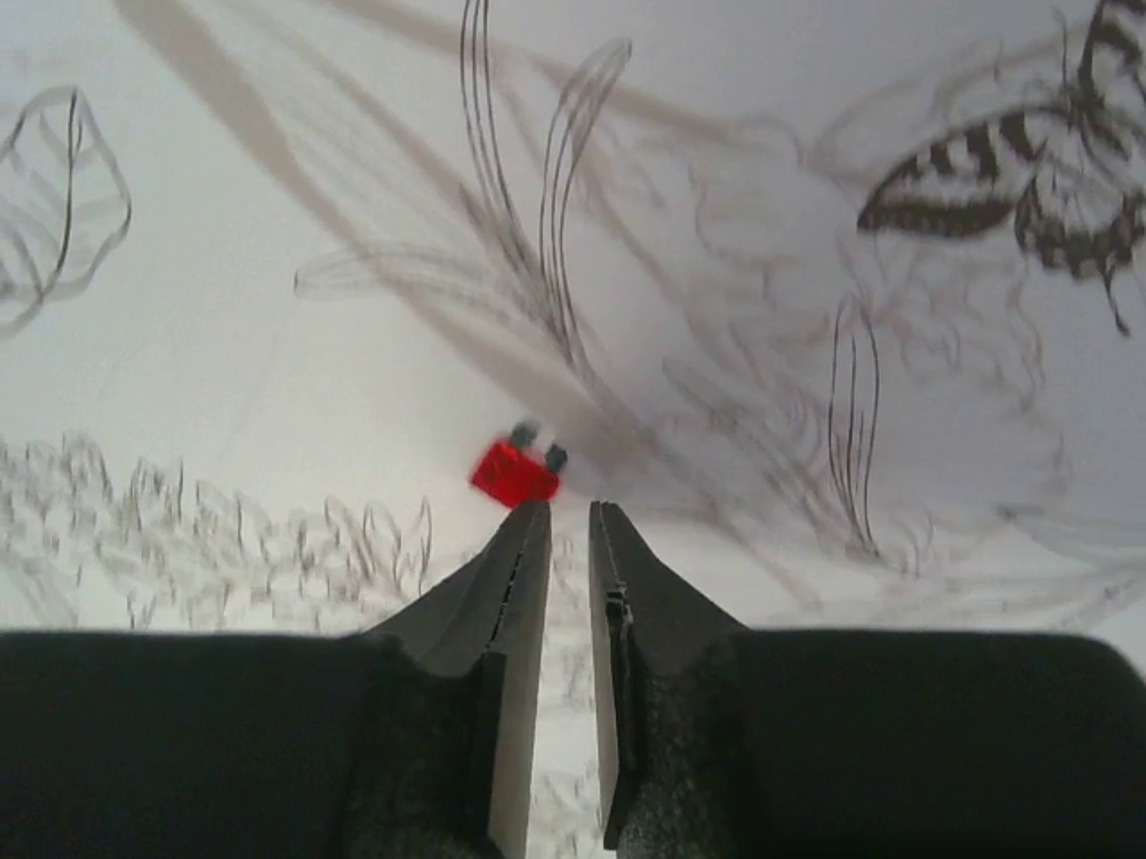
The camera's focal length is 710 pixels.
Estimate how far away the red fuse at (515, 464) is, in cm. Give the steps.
Real size ~ 1.8 cm
Edge pixels: (492, 444), (552, 496)
Apparent size = sqrt((552 - 492)**2 + (496 - 444)**2) = 79 px
Depth = focal length * real size / apparent size = 710 * 1.8 / 79 = 16.2 cm
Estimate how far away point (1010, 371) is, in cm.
15.7
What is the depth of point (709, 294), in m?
0.153
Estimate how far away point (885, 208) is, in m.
0.148
